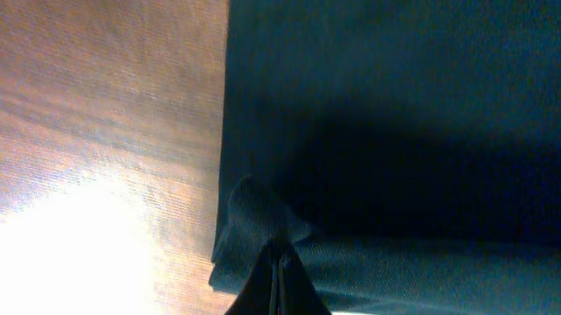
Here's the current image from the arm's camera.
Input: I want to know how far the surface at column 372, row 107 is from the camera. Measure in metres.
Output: 0.161 m
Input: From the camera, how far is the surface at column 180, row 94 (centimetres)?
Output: 15.9 cm
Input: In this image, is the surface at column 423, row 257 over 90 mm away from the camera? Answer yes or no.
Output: yes
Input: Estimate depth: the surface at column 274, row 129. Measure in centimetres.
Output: 16.3 cm
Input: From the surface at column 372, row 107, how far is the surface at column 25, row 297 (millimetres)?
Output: 249 mm
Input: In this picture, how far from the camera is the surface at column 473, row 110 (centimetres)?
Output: 16.1 cm
